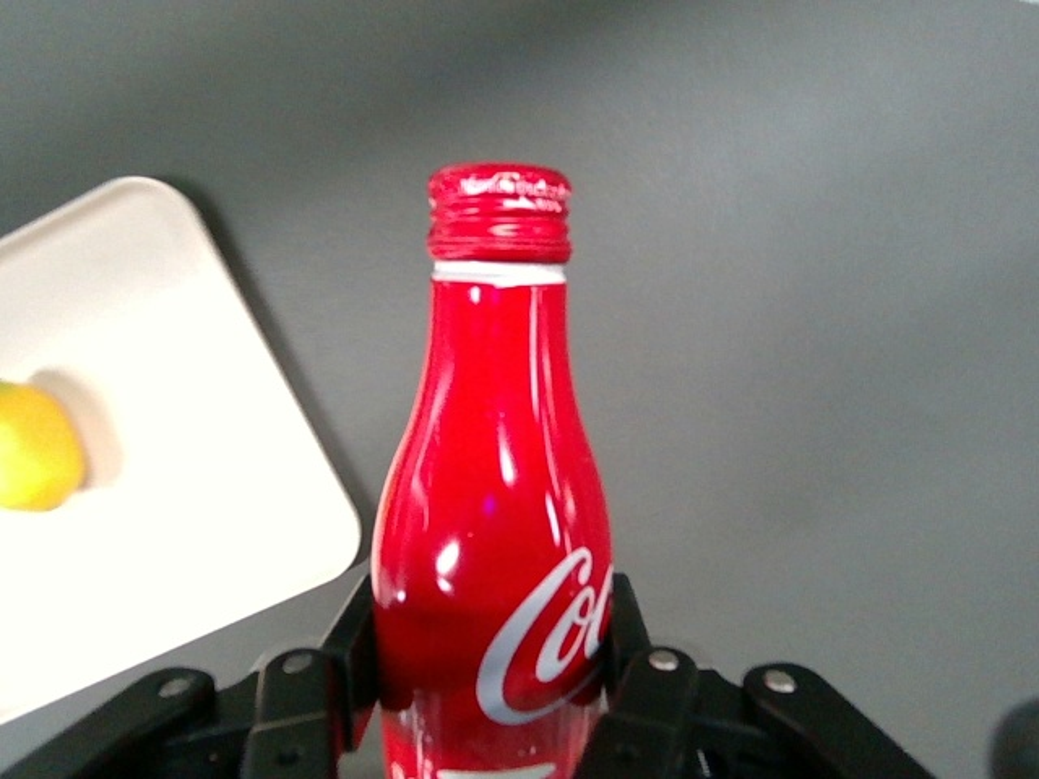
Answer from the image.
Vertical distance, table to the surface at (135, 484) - 0.0 centimetres
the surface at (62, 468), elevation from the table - 2.8 centimetres
